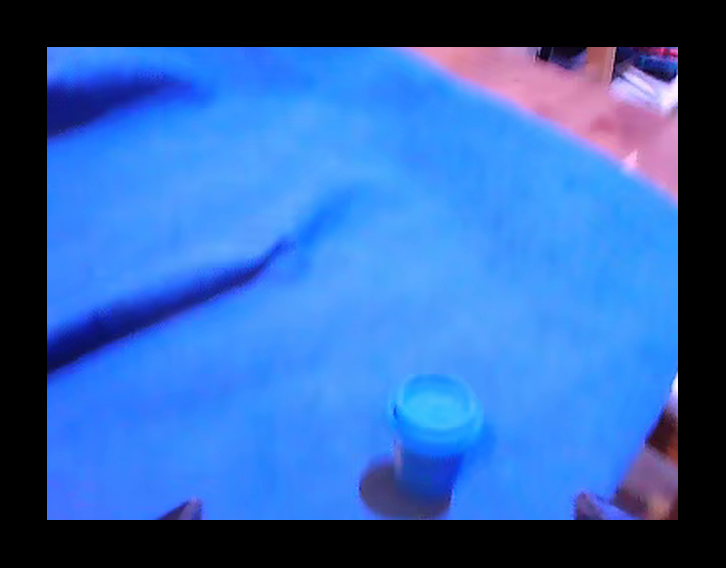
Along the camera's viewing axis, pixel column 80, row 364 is 31.6cm out.
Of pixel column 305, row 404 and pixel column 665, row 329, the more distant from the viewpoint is pixel column 665, row 329.
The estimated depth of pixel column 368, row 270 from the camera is 40.5cm.
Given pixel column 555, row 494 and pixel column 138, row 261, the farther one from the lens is pixel column 138, row 261.
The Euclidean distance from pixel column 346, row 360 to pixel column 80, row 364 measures 11.7cm.
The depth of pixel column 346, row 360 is 34.8cm.
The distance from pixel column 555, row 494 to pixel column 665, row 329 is 12.9cm.
